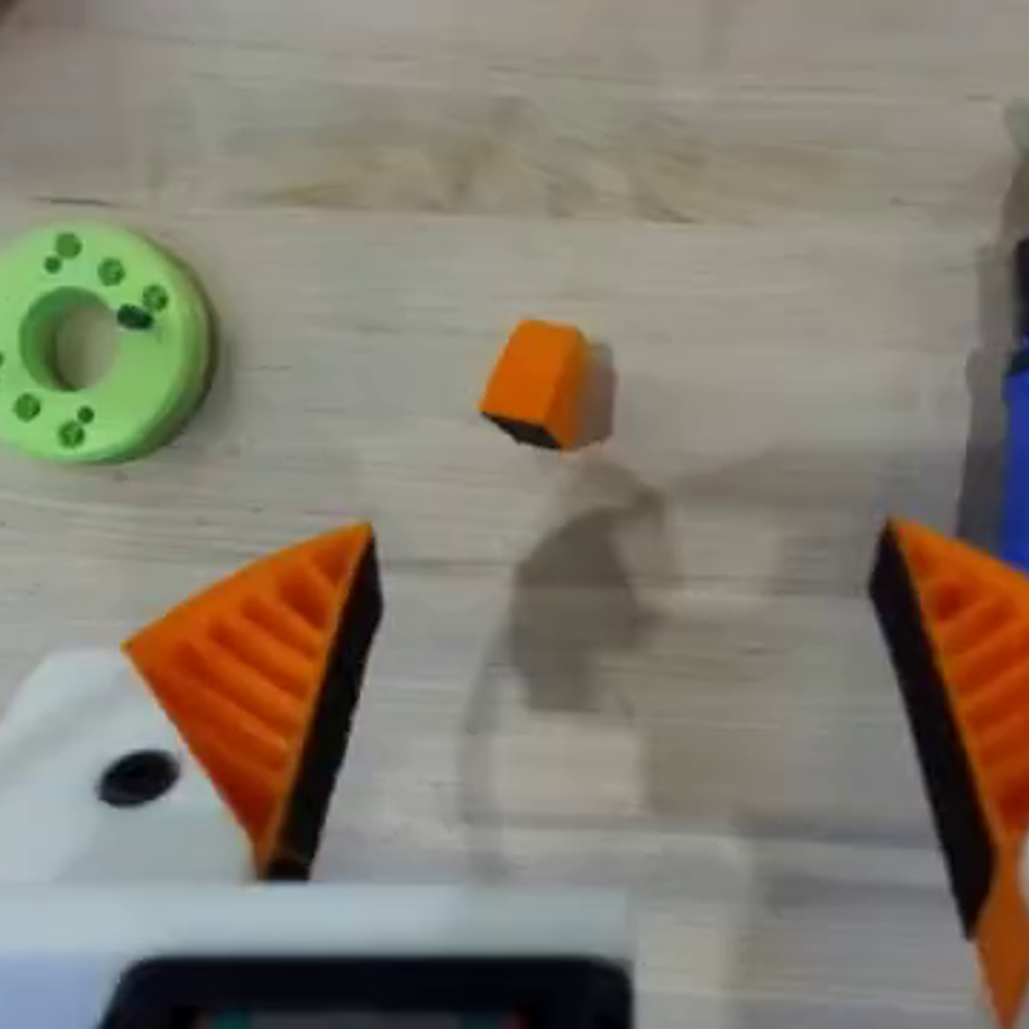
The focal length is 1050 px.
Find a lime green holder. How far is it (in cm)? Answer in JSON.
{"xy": [81, 261], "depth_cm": 37.9}
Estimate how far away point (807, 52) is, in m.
0.39
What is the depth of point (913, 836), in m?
0.38
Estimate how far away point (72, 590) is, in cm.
39.5
